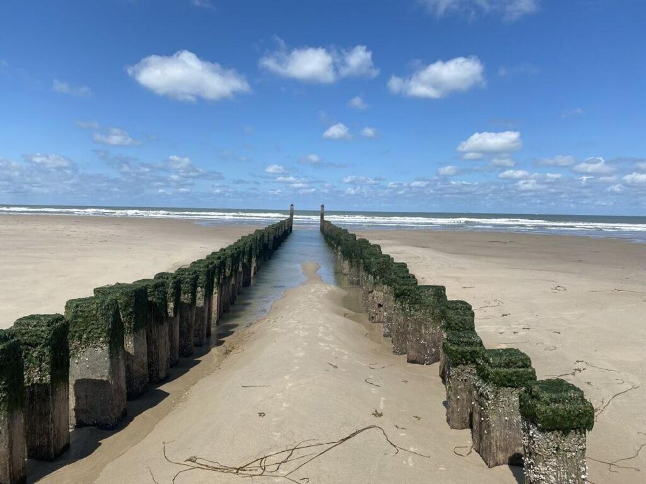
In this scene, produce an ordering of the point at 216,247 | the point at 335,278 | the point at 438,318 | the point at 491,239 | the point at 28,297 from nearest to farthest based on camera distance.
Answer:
the point at 438,318 → the point at 28,297 → the point at 335,278 → the point at 216,247 → the point at 491,239

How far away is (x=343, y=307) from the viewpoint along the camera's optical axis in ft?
39.9

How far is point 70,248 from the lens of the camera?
1927 cm

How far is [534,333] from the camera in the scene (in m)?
8.43

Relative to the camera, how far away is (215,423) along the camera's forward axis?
15.9 ft

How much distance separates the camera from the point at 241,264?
1456 centimetres

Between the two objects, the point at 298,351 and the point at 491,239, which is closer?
the point at 298,351

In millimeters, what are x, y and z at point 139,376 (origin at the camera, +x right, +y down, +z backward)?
(-2534, 1863, -6031)

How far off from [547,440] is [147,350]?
5342 millimetres

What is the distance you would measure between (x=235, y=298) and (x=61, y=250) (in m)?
9.83

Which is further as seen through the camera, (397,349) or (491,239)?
(491,239)

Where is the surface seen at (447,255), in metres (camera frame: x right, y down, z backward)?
(6.30, 0.69, -22.05)

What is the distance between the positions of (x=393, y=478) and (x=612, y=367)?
4.57 m

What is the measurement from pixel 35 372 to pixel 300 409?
2.72 m

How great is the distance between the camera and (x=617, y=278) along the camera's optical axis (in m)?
14.6

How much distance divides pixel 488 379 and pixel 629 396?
9.95ft

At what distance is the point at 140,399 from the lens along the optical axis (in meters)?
6.05

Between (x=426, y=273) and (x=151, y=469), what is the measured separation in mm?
13249

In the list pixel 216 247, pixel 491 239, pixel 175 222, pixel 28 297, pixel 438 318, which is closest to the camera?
pixel 438 318

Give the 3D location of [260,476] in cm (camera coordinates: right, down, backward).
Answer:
(-55, 207, -384)

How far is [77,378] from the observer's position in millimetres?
5070

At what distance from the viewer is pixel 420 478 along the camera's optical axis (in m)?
3.89

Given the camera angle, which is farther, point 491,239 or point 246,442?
point 491,239
